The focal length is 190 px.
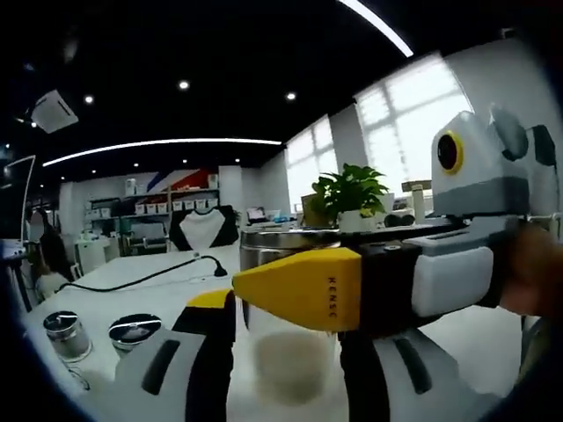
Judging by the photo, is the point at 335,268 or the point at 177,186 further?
the point at 177,186

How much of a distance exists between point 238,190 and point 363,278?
5.406m

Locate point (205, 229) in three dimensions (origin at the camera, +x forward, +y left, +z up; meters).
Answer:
(1.088, 0.520, -0.131)

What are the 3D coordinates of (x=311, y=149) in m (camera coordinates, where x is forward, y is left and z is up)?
(3.634, -0.501, 1.216)

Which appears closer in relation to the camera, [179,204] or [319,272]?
[319,272]

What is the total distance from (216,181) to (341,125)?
3.649m

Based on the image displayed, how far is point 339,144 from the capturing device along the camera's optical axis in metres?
2.918

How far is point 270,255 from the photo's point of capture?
0.074 meters

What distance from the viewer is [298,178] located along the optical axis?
13.536 ft

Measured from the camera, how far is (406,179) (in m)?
1.996

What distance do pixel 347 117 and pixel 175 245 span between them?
9.667 ft

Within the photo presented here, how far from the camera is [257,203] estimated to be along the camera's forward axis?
17.968ft

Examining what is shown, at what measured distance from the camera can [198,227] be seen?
1.091 m

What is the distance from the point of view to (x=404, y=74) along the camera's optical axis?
1.636 meters

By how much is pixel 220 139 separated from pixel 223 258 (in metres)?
3.313

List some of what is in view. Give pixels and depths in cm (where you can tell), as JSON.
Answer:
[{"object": "seasoning bottle", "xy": [286, 356]}, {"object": "potted plant", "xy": [350, 195], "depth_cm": 83.9}, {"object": "black cable", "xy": [154, 274]}, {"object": "small jar", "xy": [67, 335]}, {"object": "round steel lid", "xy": [134, 331]}, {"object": "white table", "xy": [106, 303]}]

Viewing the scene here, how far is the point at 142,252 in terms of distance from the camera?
3.250 m

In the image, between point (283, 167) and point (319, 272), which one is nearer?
point (319, 272)
